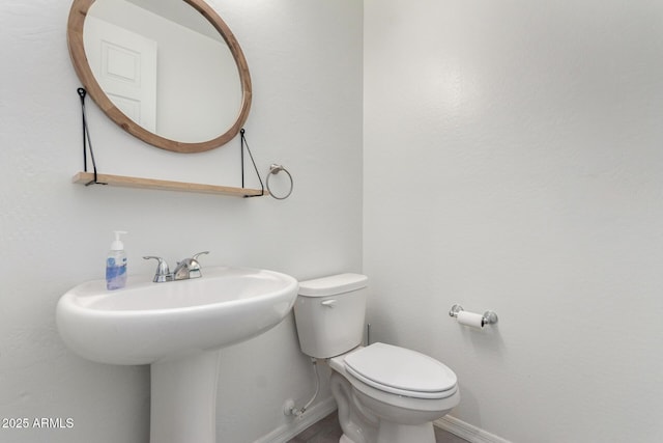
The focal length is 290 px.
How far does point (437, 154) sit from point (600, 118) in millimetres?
617

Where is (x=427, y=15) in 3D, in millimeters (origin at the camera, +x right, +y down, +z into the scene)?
(510, -1097, 1546)

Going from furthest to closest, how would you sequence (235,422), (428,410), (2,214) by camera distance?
(235,422)
(428,410)
(2,214)

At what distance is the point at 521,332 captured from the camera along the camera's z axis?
1.24 m

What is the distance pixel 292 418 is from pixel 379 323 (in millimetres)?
678

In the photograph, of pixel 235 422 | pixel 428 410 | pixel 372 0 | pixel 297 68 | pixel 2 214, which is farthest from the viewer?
pixel 372 0

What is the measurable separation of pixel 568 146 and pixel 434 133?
0.56 m

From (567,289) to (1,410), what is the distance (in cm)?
182

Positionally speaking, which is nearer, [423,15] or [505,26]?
[505,26]

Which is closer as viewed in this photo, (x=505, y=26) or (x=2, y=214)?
(x=2, y=214)

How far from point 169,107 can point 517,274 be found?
1538mm

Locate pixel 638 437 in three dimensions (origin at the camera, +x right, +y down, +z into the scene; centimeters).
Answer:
(106, 74, 100)

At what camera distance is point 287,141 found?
139cm

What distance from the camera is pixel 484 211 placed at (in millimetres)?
1348

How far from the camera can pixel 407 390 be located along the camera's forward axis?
1007 millimetres

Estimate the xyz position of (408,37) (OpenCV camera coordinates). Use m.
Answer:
(0.43, -1.02, 1.62)

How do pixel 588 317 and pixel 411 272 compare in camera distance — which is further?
pixel 411 272

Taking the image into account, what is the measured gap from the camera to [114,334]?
0.56 m

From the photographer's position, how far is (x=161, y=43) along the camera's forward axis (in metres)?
1.03

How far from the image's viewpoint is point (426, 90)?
1.54 meters

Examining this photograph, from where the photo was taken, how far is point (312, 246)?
149 centimetres

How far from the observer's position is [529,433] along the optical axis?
1.21 m

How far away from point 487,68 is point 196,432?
1787 millimetres
